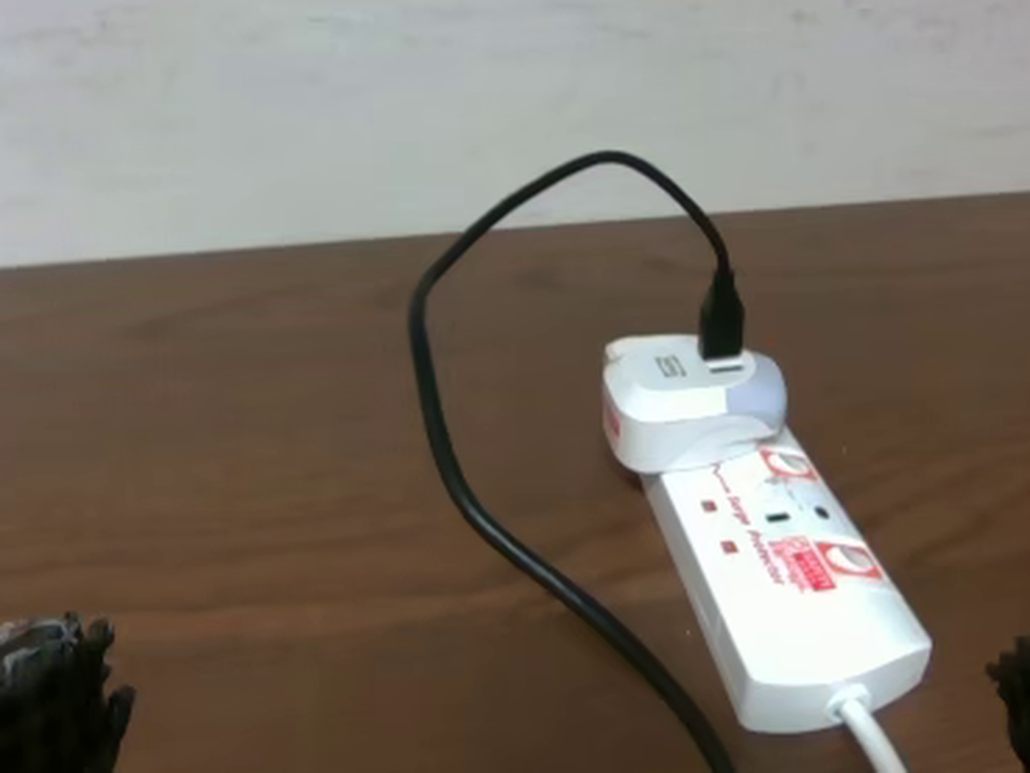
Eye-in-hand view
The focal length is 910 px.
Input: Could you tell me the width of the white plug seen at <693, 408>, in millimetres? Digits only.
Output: 69
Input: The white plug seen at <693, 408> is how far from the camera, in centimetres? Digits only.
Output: 34.0
